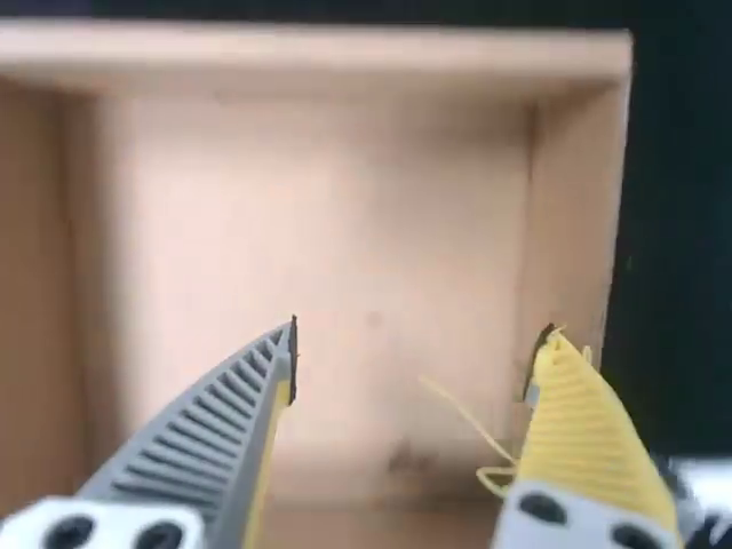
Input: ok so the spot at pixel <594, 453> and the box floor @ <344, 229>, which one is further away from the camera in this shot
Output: box floor @ <344, 229>
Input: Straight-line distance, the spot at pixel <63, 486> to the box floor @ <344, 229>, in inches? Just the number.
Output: 5.0
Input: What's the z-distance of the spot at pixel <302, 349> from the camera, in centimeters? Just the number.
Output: 18.5
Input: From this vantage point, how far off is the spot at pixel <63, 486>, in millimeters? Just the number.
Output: 174
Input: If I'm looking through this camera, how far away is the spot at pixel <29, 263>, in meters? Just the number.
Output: 0.158
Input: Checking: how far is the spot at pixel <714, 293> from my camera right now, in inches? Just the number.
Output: 6.9
